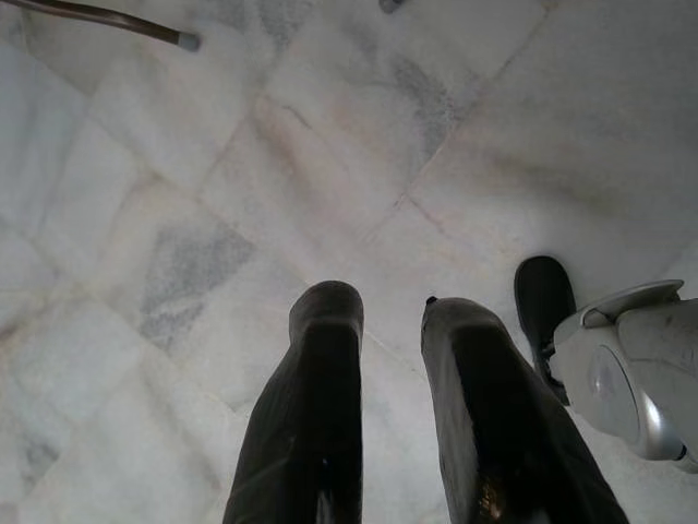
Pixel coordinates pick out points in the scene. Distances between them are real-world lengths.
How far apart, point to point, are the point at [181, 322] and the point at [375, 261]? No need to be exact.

35 cm.

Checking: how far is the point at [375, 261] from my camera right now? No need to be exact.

66 cm.

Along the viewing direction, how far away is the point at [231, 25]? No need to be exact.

70 cm.

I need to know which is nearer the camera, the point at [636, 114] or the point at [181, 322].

The point at [636, 114].

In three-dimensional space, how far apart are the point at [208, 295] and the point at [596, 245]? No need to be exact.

58 cm.

